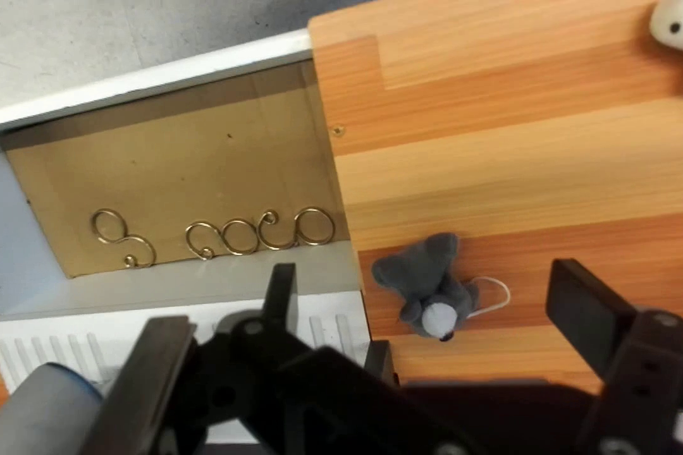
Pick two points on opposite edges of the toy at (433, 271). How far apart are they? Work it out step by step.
Physical span ≈ 5.6 cm
Edges: (415, 242), (464, 321)
Apparent span = √((464 − 415)² + (321 − 242)²) = 93 px
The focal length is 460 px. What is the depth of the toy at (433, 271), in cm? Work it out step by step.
Depth = focal length × physical span ÷ apparent span = 460 × 5.6 ÷ 93 = 27.7 cm
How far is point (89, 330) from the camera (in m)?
0.36
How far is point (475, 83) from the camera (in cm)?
24.6
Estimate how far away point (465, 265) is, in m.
0.28
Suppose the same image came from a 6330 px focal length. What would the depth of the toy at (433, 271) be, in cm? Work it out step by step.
Depth = focal length × physical span ÷ apparent span = 6330 × 5.6 ÷ 93 = 381.2 cm
